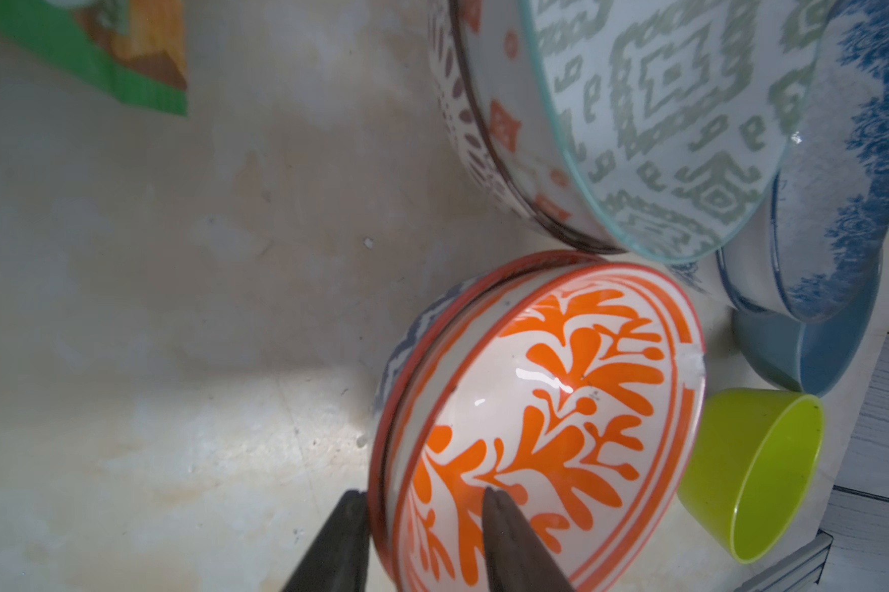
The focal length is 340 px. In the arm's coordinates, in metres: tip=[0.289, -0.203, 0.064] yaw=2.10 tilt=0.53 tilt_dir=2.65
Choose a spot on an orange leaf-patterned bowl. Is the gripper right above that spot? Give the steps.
Orange leaf-patterned bowl: at (549, 421)
Where the gripper would land: (359, 410)
Error right in the picture ~ 0.074 m
Error up in the picture ~ -0.006 m
Picture right, in the arm's axes = (cos(yaw), sin(yaw)) = (cos(2.10), sin(2.10)) = (-0.505, 0.863)
Picture up, in the arm's axes = (-sin(yaw), cos(yaw)) = (-0.863, -0.505)
Move = error right * picture right + error up * picture up = 0.074 * (-0.505, 0.863) + (-0.006) * (-0.863, -0.505) = (-0.032, 0.067) m
New position = tip + move = (0.289, -0.203) + (-0.032, 0.067) = (0.257, -0.136) m
Length of the move = sqrt((-0.032)**2 + 0.067**2) = 0.074 m
Lined up (within 0.02 m)? 0.074 >= 0.02, so no
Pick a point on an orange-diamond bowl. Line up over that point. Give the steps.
Orange-diamond bowl: at (492, 123)
Where the gripper would land: (359, 410)
Error right in the picture ~ 0.015 m
Error up in the picture ~ 0.091 m
Picture right, in the arm's axes = (cos(yaw), sin(yaw)) = (cos(2.10), sin(2.10)) = (-0.505, 0.863)
Picture up, in the arm's axes = (-sin(yaw), cos(yaw)) = (-0.863, -0.505)
Move = error right * picture right + error up * picture up = 0.015 * (-0.505, 0.863) + 0.091 * (-0.863, -0.505) = (-0.086, -0.033) m
New position = tip + move = (0.289, -0.203) + (-0.086, -0.033) = (0.203, -0.236) m
Length of the move = sqrt((-0.086)**2 + (-0.033)**2) = 0.092 m
Lined up before moving (within 0.02 m)? 0.092 >= 0.02, so no
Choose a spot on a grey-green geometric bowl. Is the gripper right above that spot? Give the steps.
Grey-green geometric bowl: at (665, 91)
Where the gripper would land: (359, 410)
Error right in the picture ~ 0.102 m
Error up in the picture ~ 0.114 m
Picture right, in the arm's axes = (cos(yaw), sin(yaw)) = (cos(2.10), sin(2.10)) = (-0.505, 0.863)
Picture up, in the arm's axes = (-sin(yaw), cos(yaw)) = (-0.863, -0.505)
Move = error right * picture right + error up * picture up = 0.102 * (-0.505, 0.863) + 0.114 * (-0.863, -0.505) = (-0.150, 0.030) m
New position = tip + move = (0.289, -0.203) + (-0.150, 0.030) = (0.139, -0.173) m
Length of the move = sqrt((-0.150)**2 + 0.030**2) = 0.153 m
Lined up (within 0.02 m)? 0.153 >= 0.02, so no
